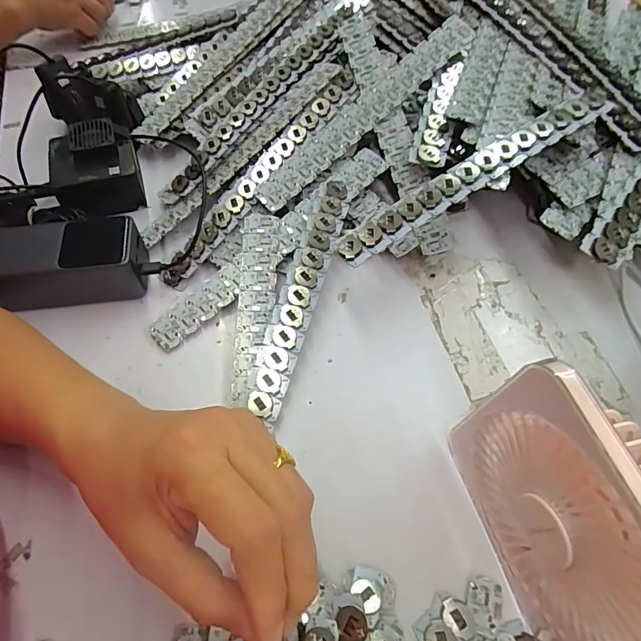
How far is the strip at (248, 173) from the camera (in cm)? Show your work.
Edge pixels: (347, 69), (163, 279)
Real span ≈ 25.4 cm
Span in the image = √((347 − 163)² + (279 − 69)²) = 279 px
Focal length ≈ 430 px
Depth = focal length × real span ÷ span in the image = 430 × 25.4 ÷ 279 = 39.1 cm
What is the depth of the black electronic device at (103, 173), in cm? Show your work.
Edge pixels: (48, 175), (142, 176)
Real span ≈ 8.9 cm
Span in the image = √((142 − 48)² + (176 − 175)²) = 94 px
Depth = focal length × real span ÷ span in the image = 430 × 8.9 ÷ 94 = 40.7 cm
